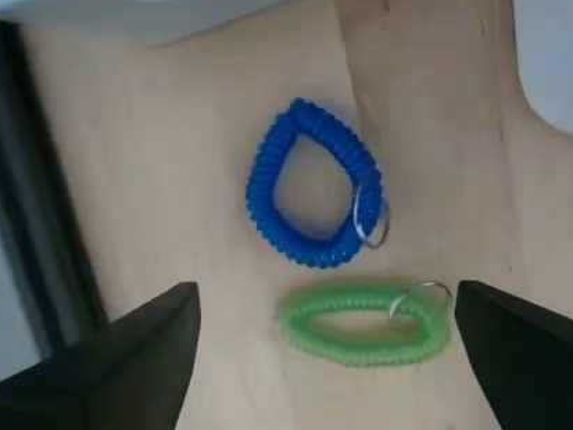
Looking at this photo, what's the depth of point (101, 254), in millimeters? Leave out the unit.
169
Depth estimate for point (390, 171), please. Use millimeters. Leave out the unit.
154
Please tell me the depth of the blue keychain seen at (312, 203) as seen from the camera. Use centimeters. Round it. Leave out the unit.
16
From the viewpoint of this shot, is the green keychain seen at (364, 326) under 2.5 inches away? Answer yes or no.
no
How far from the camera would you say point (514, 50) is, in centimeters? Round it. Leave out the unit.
14
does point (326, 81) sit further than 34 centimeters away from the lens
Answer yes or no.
no
